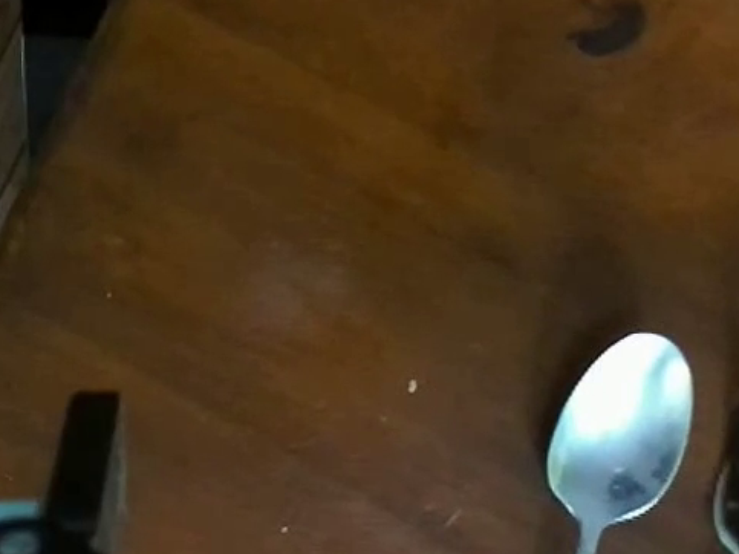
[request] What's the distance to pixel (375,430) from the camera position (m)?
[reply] Approximately 0.310 m
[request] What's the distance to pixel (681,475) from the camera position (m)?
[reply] Approximately 0.317 m
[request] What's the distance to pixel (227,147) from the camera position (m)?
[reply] Approximately 0.298 m
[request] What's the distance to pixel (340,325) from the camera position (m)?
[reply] Approximately 0.306 m
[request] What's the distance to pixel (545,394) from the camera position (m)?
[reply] Approximately 0.312 m
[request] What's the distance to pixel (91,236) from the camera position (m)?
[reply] Approximately 0.299 m
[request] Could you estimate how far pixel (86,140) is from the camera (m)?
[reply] Approximately 0.295 m
